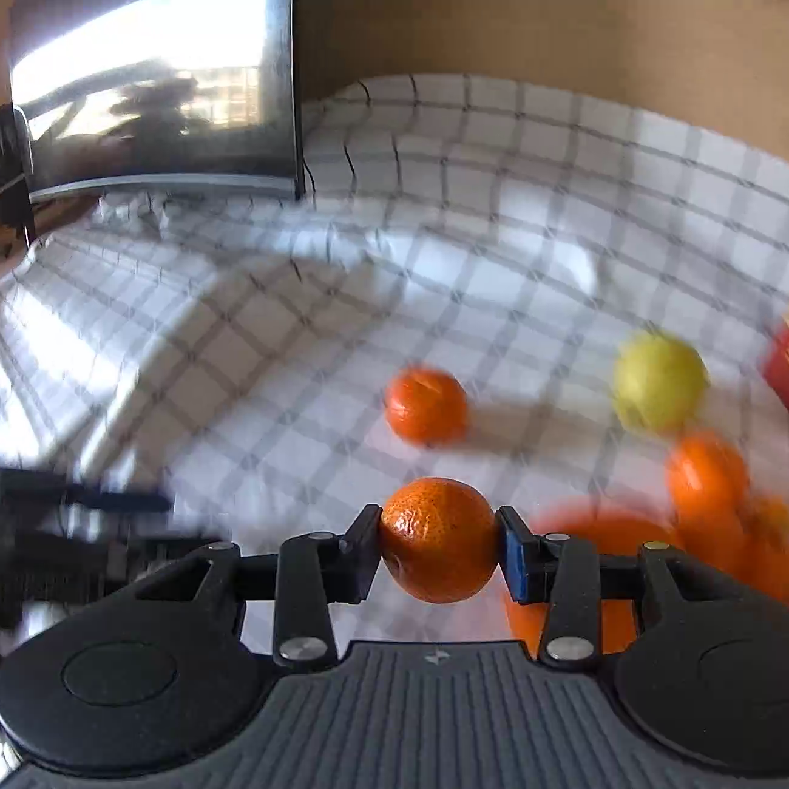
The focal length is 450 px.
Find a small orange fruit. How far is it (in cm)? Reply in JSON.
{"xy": [437, 530], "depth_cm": 11.6}
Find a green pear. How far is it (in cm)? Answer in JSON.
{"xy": [660, 374], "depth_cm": 22.5}
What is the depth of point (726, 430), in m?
0.262
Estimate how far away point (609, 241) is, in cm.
28.8
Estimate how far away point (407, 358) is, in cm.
30.7
